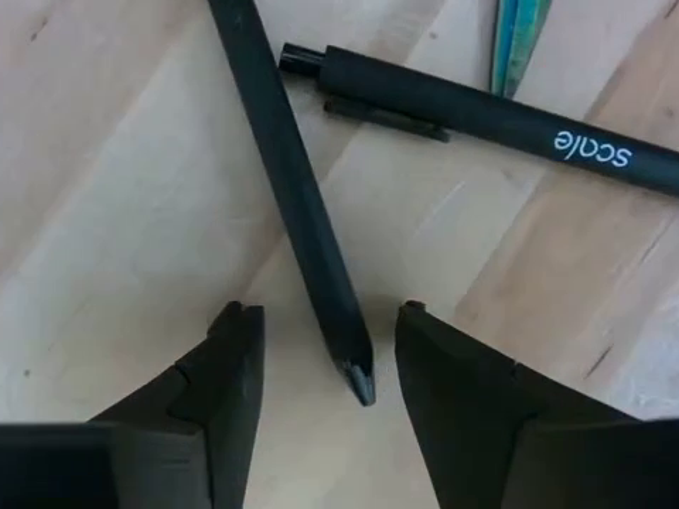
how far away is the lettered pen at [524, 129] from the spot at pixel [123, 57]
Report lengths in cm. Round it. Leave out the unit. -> 9
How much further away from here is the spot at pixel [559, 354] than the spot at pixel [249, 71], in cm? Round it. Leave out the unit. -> 2
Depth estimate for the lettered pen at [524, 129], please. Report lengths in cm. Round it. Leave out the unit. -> 11
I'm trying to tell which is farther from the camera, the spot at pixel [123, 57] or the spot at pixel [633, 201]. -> spot at pixel [633, 201]
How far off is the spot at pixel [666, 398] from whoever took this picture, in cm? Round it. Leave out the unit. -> 13
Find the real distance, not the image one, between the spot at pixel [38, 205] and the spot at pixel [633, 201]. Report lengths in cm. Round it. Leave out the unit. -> 15
